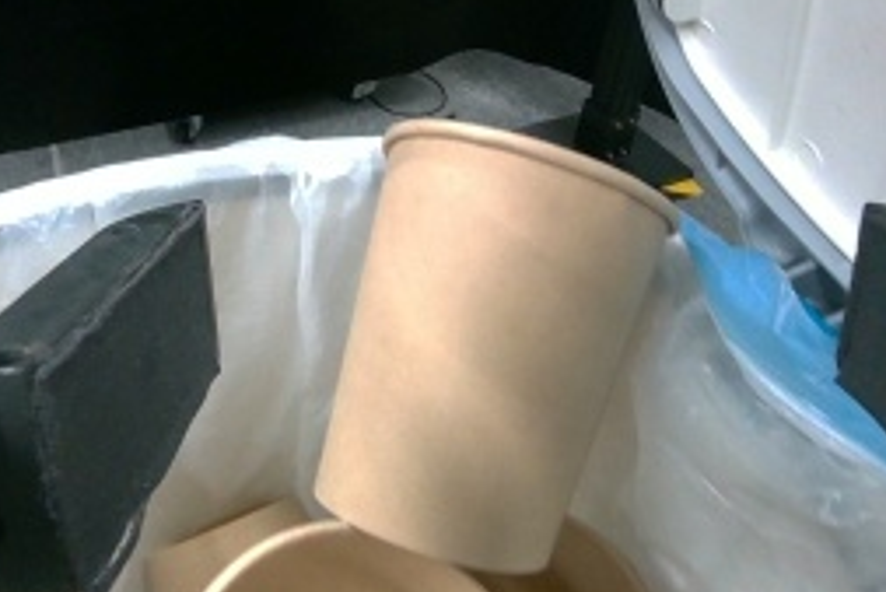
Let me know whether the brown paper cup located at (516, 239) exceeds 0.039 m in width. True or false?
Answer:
true
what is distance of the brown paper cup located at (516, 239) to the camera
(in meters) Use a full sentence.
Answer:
The z-distance from the camera to the brown paper cup located at (516, 239) is 0.150 m.
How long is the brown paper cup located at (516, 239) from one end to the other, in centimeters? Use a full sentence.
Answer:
Taking its longest dimension, the brown paper cup located at (516, 239) measures about 8.3 cm.
